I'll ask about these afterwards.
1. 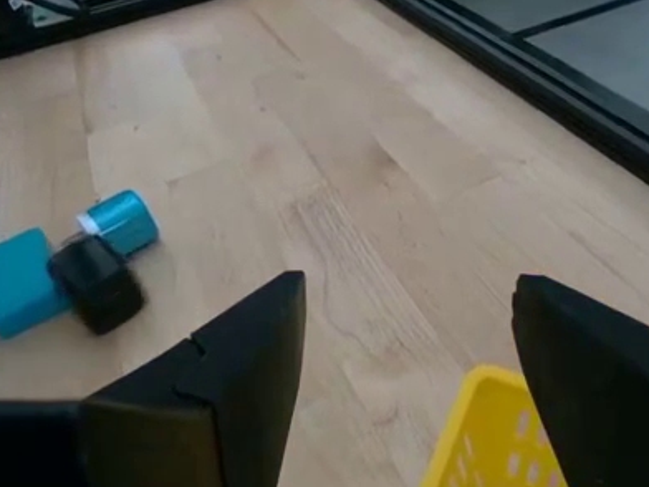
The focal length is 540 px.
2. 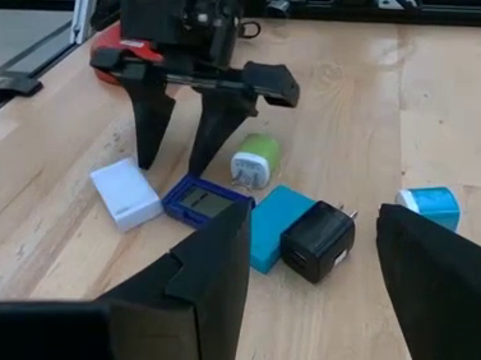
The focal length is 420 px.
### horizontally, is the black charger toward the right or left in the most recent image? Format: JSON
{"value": "right"}

